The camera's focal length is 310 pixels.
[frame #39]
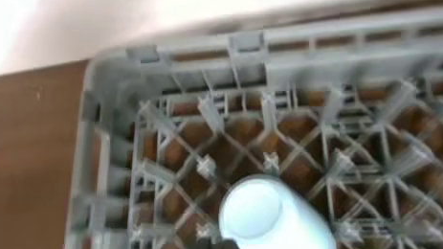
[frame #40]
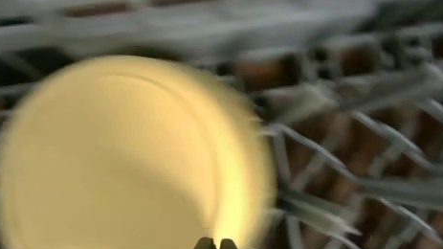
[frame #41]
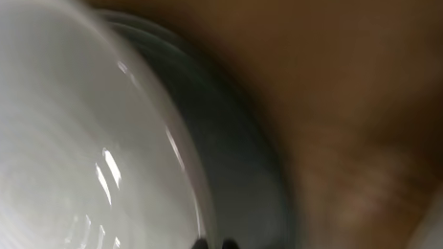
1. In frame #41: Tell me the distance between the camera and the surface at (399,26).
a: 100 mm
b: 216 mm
b
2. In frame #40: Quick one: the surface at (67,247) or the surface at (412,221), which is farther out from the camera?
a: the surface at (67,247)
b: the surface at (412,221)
b
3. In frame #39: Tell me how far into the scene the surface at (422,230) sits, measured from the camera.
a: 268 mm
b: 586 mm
a
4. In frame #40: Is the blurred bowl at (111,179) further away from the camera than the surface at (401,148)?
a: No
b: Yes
a
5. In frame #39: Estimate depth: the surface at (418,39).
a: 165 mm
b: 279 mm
b
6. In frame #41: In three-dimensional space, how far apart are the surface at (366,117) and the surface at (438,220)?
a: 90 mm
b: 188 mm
a
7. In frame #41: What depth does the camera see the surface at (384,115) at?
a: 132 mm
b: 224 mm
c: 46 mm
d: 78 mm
b
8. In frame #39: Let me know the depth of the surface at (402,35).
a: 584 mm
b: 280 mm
b
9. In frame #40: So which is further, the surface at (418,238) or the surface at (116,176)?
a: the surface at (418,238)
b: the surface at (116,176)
a
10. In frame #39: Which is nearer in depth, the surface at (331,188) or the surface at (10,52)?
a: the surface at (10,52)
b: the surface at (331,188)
b
